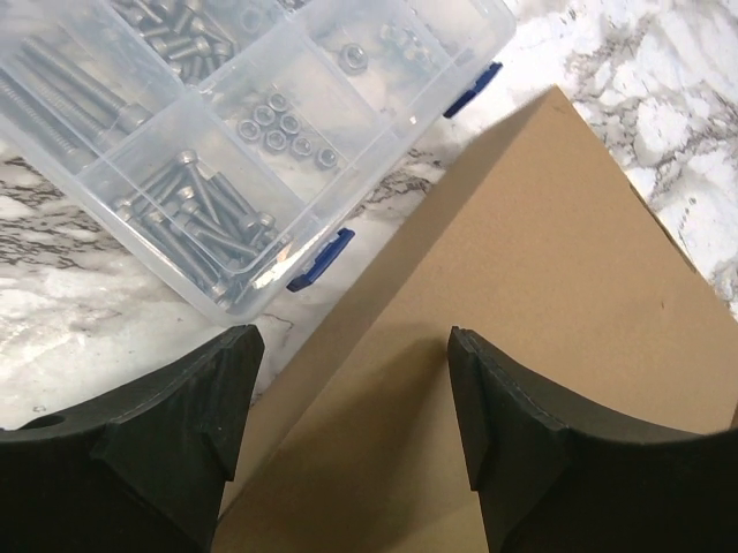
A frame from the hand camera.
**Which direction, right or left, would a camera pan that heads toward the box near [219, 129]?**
left

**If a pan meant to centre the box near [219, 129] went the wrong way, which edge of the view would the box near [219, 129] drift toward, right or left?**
left

